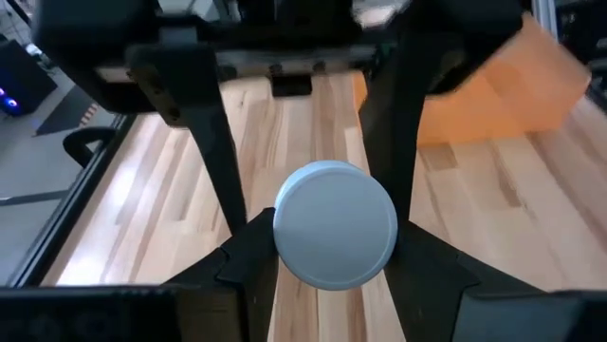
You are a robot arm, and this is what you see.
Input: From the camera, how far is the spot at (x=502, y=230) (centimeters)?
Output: 30.9
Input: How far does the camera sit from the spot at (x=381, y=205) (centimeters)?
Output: 9.0
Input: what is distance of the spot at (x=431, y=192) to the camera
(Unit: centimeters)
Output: 35.6
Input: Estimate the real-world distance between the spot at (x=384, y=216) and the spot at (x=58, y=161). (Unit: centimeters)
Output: 275.0
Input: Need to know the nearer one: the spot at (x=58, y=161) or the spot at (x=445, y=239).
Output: spot at (x=445, y=239)
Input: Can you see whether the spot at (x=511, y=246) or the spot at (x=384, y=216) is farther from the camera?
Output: spot at (x=511, y=246)
